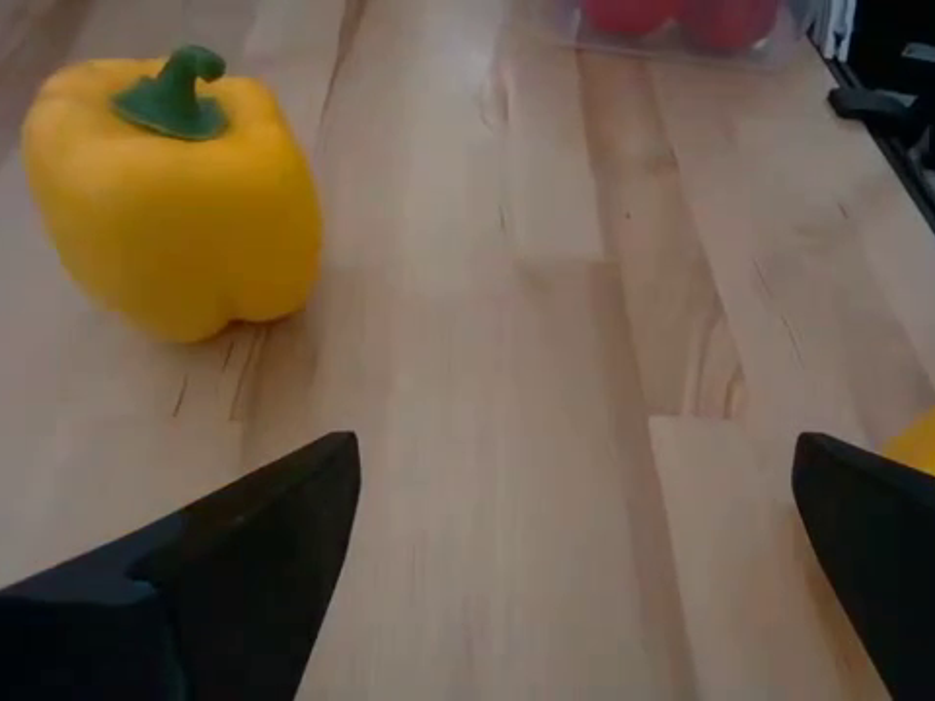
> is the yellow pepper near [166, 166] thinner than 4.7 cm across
no
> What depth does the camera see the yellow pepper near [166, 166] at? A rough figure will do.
Looks like 16 cm.
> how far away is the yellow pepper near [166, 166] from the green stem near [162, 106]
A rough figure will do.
I'd say 2 cm.
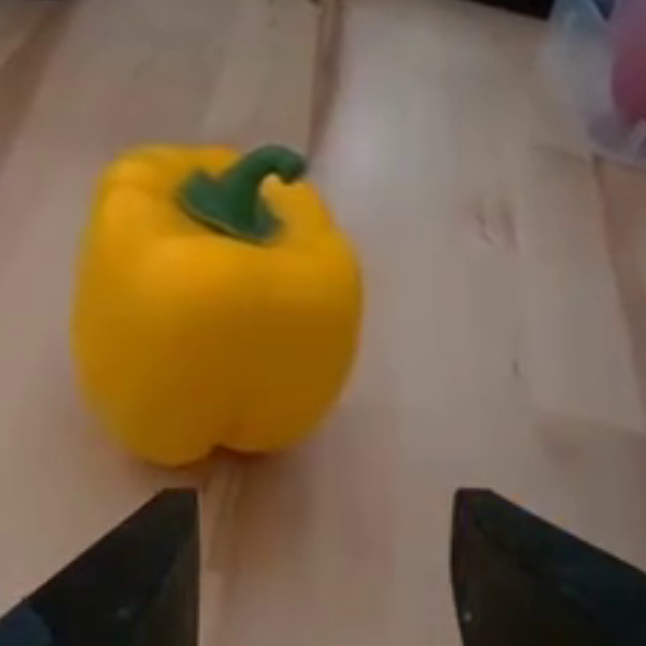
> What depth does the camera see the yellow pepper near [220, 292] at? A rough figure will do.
Looks like 20 cm.
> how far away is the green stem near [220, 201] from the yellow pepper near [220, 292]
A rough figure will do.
I'd say 3 cm.
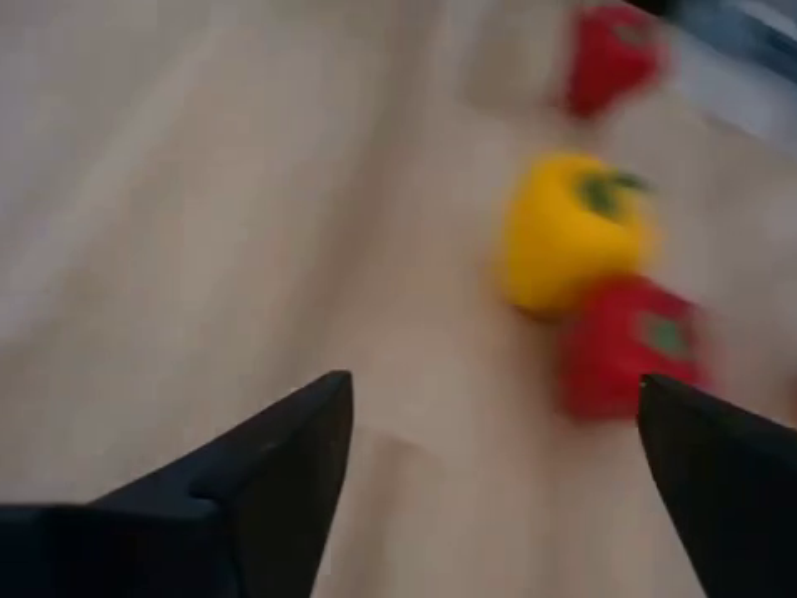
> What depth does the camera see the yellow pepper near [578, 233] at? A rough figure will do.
Looks like 25 cm.
